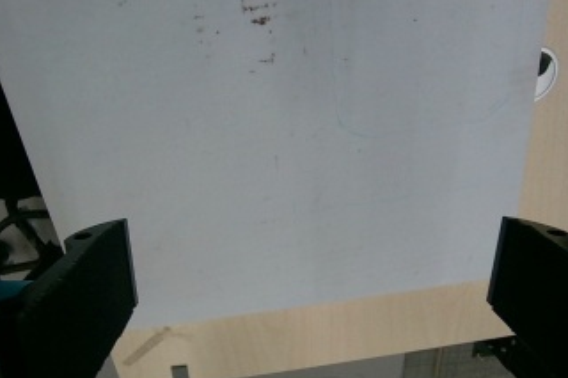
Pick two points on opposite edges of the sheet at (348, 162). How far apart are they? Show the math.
True size ~ 50.7 cm
Edges: (32, 162), (524, 162)
Apparent size = 524 - 32 = 492 px
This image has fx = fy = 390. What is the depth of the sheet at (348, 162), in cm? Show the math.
Depth = focal length * true size / apparent size = 390 * 50.7 / 492 = 40.2 cm
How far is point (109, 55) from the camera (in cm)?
34.1
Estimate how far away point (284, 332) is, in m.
0.498
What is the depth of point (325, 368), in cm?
136.1
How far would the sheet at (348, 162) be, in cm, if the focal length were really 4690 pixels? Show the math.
Depth = focal length * true size / apparent size = 4690 * 50.7 / 492 = 483.3 cm
